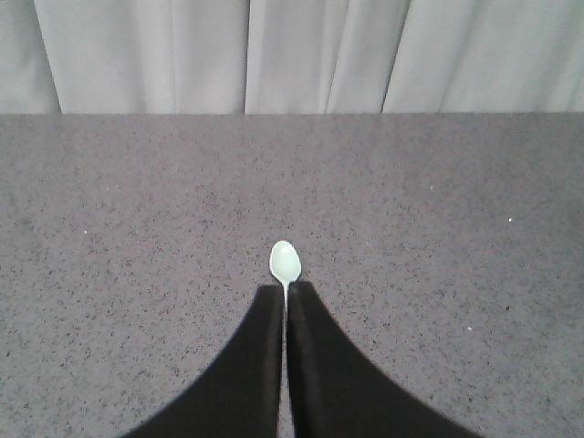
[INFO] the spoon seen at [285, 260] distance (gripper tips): 14.1 in.
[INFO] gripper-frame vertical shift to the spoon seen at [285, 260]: 6.5 in down.
